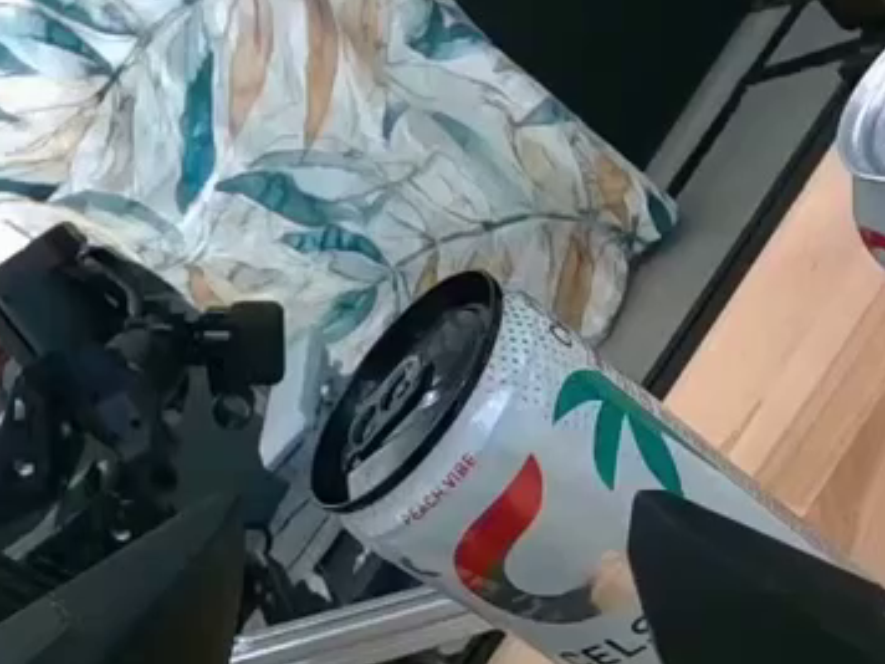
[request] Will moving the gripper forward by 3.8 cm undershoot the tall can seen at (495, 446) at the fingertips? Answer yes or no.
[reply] No
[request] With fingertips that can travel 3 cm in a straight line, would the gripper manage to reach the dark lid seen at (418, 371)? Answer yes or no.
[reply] No
